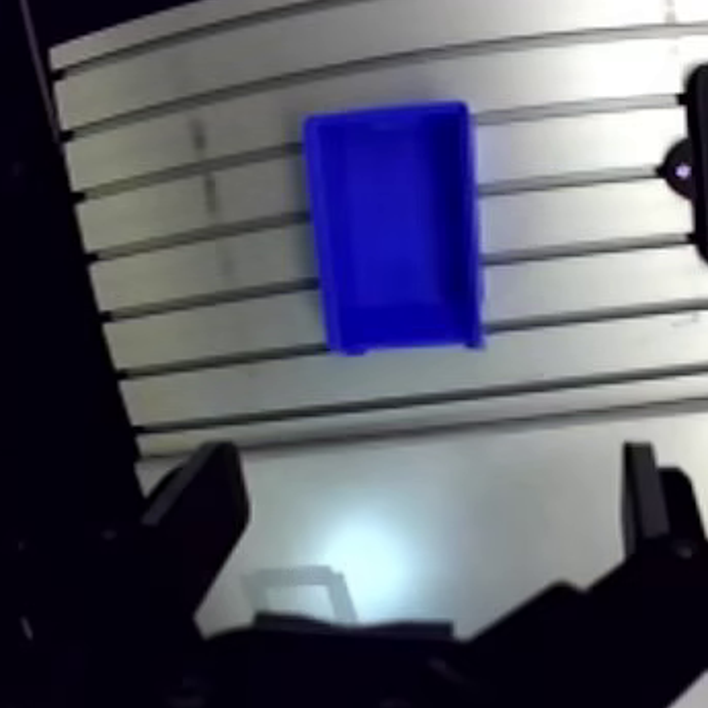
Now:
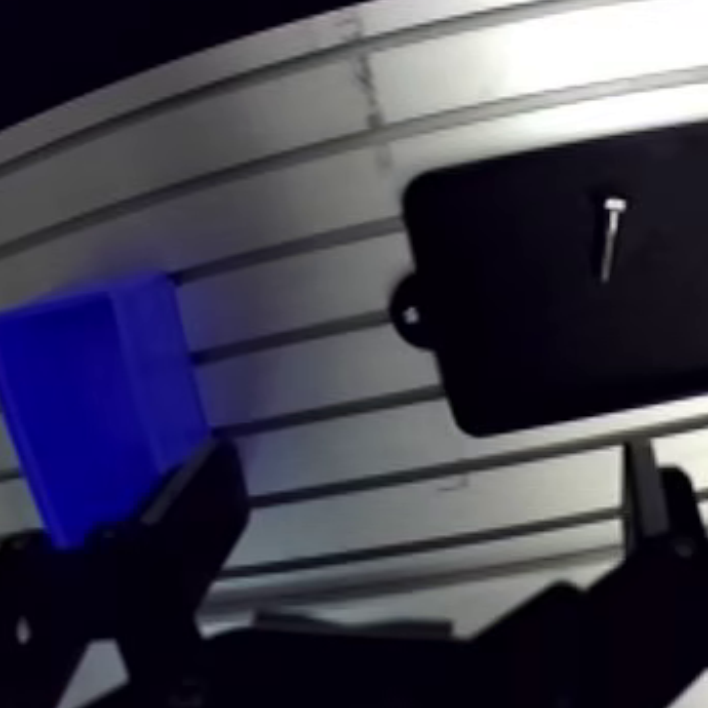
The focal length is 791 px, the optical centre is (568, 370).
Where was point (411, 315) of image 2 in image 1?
[683, 170]
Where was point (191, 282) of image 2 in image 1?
[487, 125]
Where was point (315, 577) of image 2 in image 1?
[546, 401]
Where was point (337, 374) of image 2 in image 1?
[609, 215]
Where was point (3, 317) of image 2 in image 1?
[335, 119]
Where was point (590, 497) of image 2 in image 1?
out of view
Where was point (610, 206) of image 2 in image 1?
out of view
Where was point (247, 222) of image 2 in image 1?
[553, 81]
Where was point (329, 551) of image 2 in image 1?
[566, 375]
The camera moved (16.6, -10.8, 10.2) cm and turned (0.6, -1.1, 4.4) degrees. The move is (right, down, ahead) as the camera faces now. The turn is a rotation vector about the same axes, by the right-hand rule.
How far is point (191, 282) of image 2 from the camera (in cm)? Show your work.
In image 1: (487, 125)
Lens distortion: too large to triangulate
Estimated depth: about 42.3 cm
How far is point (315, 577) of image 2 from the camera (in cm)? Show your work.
In image 1: (546, 401)
Lens distortion: too large to triangulate
Estimated depth: about 49.3 cm
